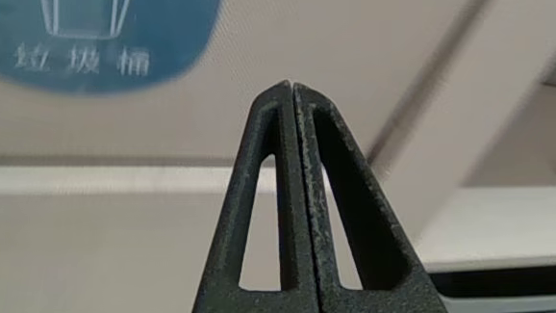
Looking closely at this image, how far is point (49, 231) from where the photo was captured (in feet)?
1.053

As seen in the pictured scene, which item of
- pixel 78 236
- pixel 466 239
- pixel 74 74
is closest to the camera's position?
pixel 74 74

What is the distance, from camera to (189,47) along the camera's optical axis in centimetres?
25.8

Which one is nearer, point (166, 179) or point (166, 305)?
point (166, 179)

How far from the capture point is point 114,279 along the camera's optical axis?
0.372 metres

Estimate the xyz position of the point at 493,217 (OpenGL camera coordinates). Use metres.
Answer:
(0.175, -0.049, -0.531)

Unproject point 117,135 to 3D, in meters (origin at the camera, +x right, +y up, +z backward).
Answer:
(-0.077, 0.010, -0.293)

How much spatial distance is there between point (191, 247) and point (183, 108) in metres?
0.107

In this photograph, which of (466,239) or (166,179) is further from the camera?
(466,239)

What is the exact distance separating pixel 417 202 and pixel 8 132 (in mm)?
233

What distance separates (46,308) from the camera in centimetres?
37.9

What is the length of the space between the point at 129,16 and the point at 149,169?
0.326ft

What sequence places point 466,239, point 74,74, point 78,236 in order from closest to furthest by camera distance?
point 74,74
point 78,236
point 466,239

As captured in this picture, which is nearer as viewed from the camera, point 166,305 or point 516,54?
point 516,54

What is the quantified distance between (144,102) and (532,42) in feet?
0.590

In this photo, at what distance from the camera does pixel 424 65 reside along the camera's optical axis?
0.298m

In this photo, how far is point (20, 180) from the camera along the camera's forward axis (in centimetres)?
29.1

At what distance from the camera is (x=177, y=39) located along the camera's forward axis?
252 mm

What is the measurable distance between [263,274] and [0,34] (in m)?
0.221

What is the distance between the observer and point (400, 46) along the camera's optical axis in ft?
0.936

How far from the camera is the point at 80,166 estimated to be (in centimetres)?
30.5

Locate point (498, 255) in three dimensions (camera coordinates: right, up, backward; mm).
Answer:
(170, -77, -507)

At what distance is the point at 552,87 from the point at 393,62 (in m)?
0.448
